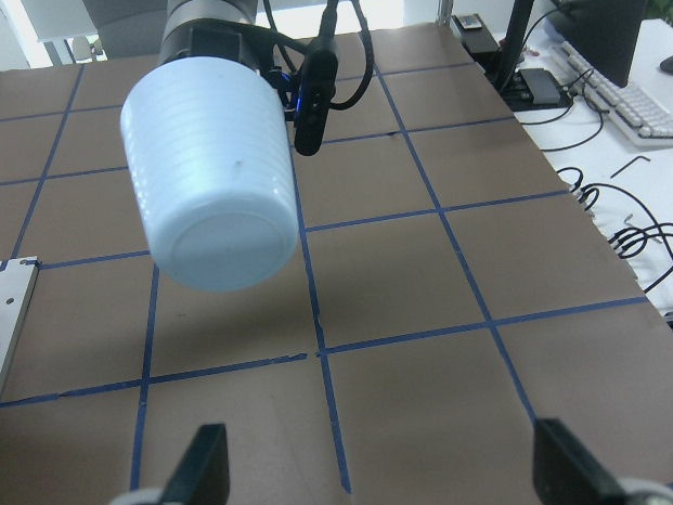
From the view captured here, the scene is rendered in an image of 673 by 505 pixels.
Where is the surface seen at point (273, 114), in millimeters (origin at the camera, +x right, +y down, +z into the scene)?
(-37, -81, 294)

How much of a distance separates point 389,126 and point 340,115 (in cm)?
11.0

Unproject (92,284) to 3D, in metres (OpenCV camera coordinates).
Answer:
(-0.380, 0.050, 0.788)

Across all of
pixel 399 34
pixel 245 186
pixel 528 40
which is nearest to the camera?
pixel 245 186

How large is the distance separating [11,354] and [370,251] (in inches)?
21.14

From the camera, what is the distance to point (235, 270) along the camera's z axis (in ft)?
0.918

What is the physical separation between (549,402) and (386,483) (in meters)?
0.229

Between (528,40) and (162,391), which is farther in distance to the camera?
(528,40)

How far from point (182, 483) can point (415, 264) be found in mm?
691

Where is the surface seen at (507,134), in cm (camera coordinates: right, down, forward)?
(34.3, -23.6, 100.8)

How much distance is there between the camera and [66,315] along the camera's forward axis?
2.456 feet

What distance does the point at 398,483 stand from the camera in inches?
22.32

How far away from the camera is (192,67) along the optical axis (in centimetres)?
28.0

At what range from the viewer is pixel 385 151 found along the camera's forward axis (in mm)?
987

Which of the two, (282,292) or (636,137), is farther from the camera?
(636,137)

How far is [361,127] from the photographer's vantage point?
1.046 metres

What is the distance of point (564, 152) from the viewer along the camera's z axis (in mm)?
1157

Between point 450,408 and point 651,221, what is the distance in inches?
25.48

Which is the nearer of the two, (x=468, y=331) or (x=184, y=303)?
(x=468, y=331)

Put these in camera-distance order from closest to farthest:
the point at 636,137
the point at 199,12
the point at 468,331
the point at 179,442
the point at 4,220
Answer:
the point at 199,12 → the point at 179,442 → the point at 468,331 → the point at 4,220 → the point at 636,137

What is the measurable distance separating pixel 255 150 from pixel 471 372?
49.8 cm

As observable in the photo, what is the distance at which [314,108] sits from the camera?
0.390 m

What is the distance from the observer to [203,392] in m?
0.654
